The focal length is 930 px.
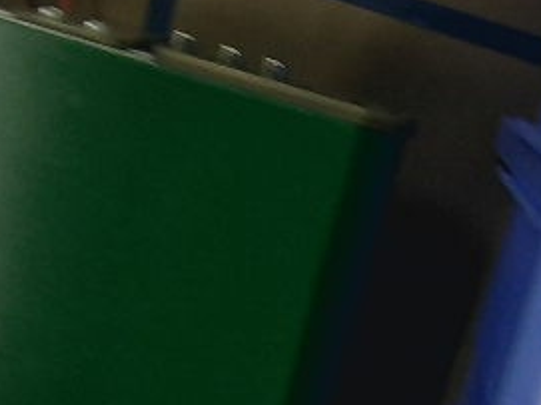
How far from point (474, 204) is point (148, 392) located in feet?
0.47

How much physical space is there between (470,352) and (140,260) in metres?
0.14

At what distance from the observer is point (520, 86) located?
1.142ft

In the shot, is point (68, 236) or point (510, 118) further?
point (510, 118)

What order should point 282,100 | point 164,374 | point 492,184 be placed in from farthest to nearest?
1. point 492,184
2. point 164,374
3. point 282,100

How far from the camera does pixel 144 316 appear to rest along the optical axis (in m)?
0.31

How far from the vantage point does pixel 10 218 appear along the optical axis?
1.007 feet

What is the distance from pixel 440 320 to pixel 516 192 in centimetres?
11.7

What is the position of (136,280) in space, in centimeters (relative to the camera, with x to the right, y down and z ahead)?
(-4.3, 2.5, 30.5)

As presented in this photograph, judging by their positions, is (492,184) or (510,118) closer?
(510,118)

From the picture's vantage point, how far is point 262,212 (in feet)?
0.97

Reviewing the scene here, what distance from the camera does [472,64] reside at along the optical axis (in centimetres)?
34.9

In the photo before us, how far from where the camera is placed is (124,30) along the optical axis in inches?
14.37

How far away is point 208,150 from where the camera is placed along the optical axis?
11.55 inches

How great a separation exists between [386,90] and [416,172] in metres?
0.03

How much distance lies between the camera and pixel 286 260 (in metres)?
0.30

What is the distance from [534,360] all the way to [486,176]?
0.14m

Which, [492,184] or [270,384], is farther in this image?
[492,184]

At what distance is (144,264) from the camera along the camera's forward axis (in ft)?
1.00

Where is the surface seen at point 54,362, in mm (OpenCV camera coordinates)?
(-71, 53, 314)

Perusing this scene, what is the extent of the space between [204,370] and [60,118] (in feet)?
0.30

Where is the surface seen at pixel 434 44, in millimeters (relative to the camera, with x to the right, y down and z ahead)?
(62, -60, 350)

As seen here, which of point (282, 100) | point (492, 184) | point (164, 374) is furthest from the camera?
point (492, 184)
